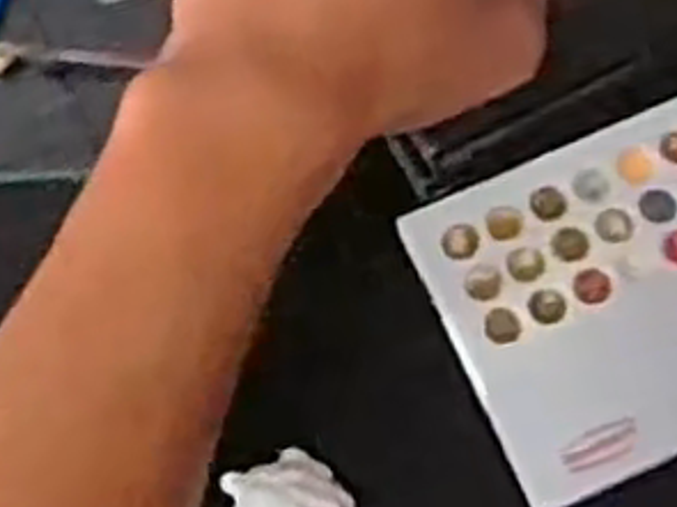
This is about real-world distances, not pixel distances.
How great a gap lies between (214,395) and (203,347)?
0.044ft

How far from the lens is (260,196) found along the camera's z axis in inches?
13.65

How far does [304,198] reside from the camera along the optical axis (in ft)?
1.17

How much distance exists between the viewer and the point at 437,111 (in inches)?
14.60

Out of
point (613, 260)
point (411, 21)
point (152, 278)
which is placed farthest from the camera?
point (613, 260)

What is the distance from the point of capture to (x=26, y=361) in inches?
12.86

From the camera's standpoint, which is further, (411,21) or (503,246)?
(503,246)

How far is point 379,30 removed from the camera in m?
0.36

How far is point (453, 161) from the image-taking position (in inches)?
17.15

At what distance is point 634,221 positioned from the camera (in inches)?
16.53

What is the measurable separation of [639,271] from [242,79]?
135 mm

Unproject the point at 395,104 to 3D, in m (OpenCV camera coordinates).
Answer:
(0.014, -0.036, 0.365)

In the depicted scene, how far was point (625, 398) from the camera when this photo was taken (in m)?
0.41

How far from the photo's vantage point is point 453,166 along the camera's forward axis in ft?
1.43

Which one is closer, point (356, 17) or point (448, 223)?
point (356, 17)

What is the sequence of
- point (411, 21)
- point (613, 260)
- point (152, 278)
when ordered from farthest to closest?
point (613, 260)
point (411, 21)
point (152, 278)

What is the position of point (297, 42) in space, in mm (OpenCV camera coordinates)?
(-10, -50, 356)

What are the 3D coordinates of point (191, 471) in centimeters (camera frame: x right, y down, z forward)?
(-3.3, 4.9, 34.4)

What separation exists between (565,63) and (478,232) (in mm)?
62

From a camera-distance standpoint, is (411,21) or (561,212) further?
(561,212)

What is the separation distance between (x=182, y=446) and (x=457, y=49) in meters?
0.12

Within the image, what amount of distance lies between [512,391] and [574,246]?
0.149 feet
